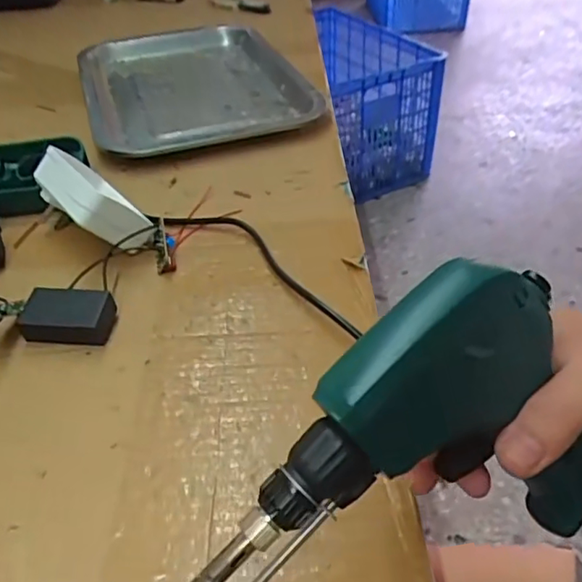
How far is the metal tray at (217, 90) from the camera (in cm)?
60.5
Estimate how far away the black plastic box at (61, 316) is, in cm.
34.0
